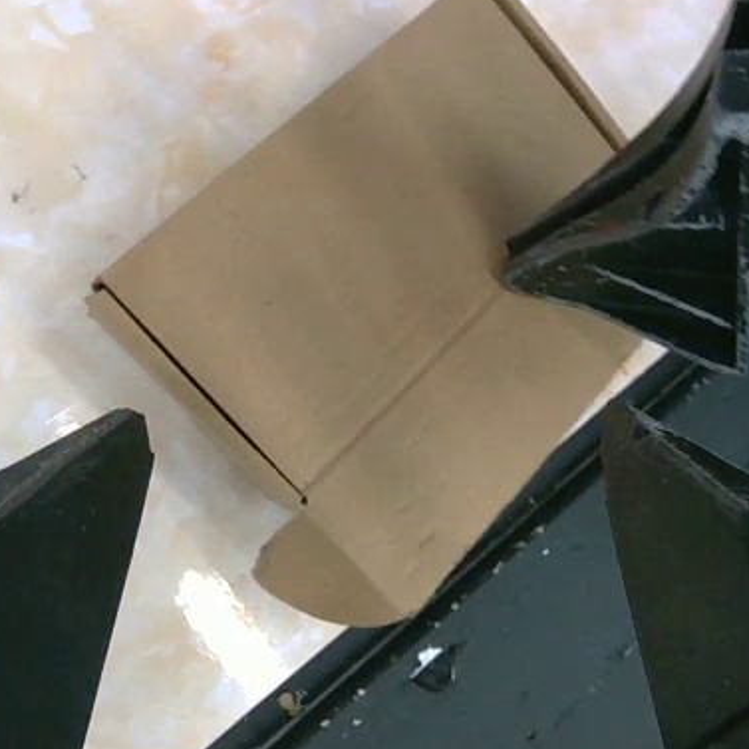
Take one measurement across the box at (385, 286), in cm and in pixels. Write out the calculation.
Actual span ≈ 14.0 cm
Edges: (266, 140), (533, 469)
Apparent span = sqrt((533 - 266)^2 + (469 - 140)^2) = 424 px
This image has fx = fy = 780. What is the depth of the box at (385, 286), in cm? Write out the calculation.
Depth = focal length * actual span / apparent span = 780 * 14.0 / 424 = 25.8 cm
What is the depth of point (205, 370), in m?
0.232
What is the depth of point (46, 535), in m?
0.104
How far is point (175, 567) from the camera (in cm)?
27.3
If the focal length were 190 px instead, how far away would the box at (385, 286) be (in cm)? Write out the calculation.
Depth = focal length * actual span / apparent span = 190 * 14.0 / 424 = 6.3 cm
